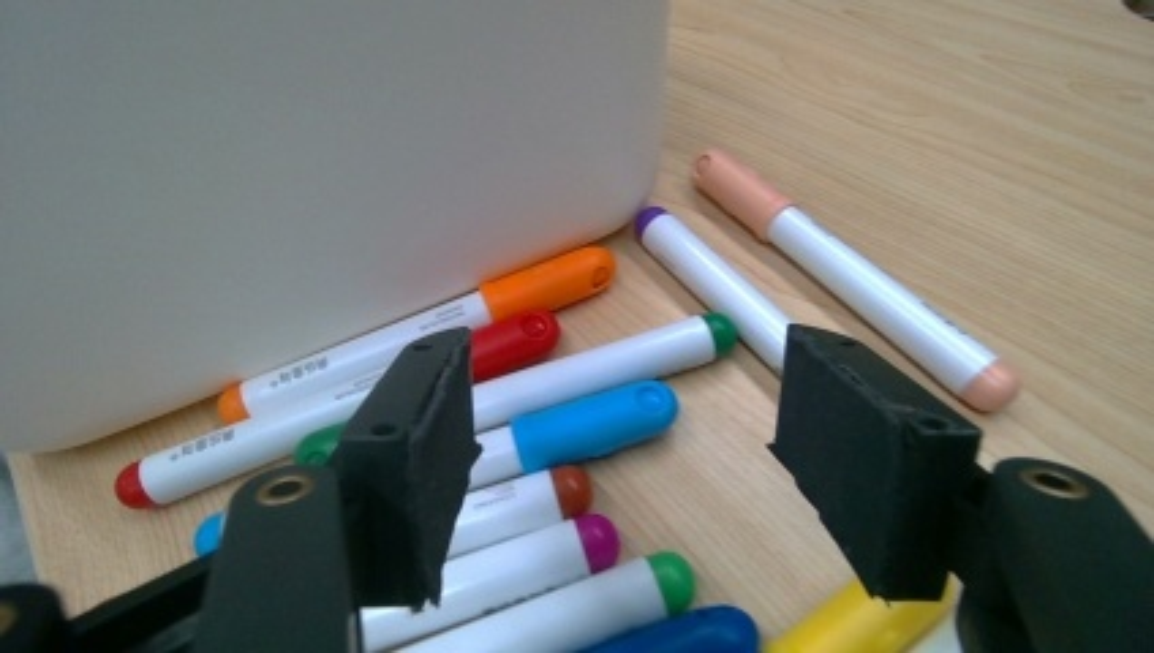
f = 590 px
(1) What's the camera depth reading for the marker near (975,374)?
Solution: I'd say 0.16m.
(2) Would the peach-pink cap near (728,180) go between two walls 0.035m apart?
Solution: Yep.
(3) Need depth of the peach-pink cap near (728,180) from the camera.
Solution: Maybe 0.22m.
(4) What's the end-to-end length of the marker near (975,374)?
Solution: I'd say 0.13m.
